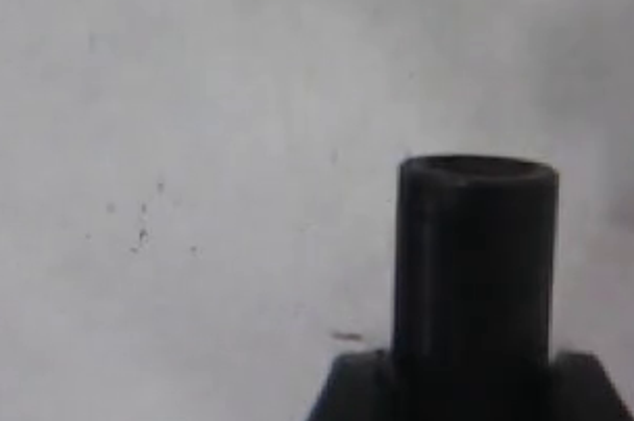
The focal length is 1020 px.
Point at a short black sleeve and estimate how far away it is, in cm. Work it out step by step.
Location: (478, 296)
Edge pixels: (396, 319), (550, 325)
Size in pixels = sqrt((550 - 396)**2 + (325 - 319)**2) = 154 px
Actual size ~ 1.7 cm
Depth = focal length * actual size / size in pixels = 1020 * 1.7 / 154 = 11.3 cm
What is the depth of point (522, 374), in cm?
11.0
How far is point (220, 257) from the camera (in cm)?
19.8
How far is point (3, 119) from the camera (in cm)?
18.9
